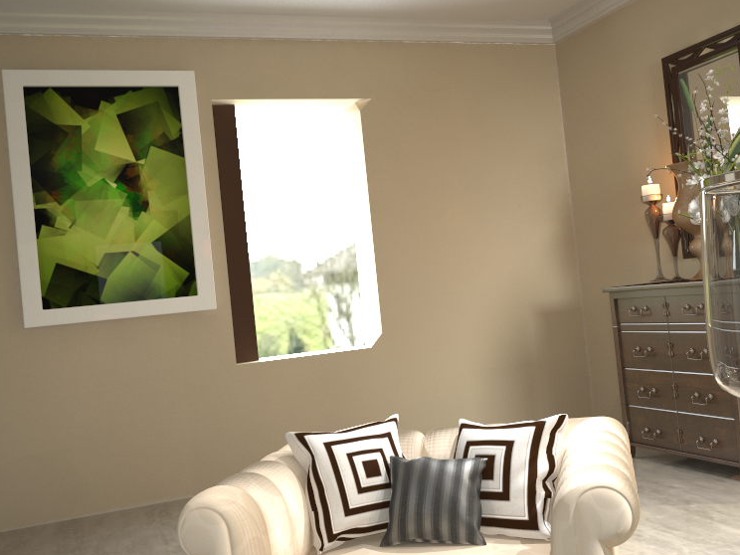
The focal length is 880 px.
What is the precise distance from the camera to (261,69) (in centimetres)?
455

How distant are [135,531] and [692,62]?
325cm

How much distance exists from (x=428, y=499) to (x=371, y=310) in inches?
119

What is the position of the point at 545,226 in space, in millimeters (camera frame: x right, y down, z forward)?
(1026, -299, 5092)

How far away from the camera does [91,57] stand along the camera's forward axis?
4273 millimetres

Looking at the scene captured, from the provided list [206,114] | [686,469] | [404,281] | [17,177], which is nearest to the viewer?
[686,469]

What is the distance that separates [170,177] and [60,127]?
1.77ft

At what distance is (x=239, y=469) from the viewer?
4412 millimetres

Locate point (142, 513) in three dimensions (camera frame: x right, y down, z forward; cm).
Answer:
(-103, 108, 409)

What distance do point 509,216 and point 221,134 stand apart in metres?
1.67

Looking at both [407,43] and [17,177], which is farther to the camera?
[407,43]

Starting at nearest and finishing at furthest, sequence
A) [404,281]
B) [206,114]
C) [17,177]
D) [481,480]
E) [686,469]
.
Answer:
[481,480], [686,469], [17,177], [206,114], [404,281]

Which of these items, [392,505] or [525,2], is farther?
[525,2]

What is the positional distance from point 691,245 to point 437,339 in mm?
1510

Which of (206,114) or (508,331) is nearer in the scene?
(206,114)

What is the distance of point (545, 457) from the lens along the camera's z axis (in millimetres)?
1858

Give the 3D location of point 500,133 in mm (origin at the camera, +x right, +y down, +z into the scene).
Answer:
(752, -826, 5018)

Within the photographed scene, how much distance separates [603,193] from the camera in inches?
191

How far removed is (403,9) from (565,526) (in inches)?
145

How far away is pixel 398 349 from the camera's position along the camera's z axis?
473 cm

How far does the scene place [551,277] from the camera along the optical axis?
16.7 ft

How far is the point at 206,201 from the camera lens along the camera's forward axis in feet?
14.3

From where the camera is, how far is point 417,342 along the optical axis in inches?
188
